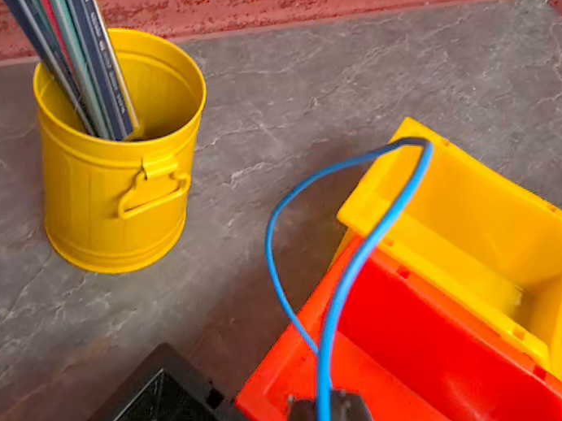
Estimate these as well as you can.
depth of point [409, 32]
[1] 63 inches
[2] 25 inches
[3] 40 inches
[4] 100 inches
2
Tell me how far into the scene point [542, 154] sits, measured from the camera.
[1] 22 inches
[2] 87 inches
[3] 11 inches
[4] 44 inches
1
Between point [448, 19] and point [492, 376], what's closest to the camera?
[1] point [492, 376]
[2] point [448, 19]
1
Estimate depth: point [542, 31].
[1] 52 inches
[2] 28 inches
2
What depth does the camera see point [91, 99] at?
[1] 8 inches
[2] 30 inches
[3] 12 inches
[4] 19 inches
3
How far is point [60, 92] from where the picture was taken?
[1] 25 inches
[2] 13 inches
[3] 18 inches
2
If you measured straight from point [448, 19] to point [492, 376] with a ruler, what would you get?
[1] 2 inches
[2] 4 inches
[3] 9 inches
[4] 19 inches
4
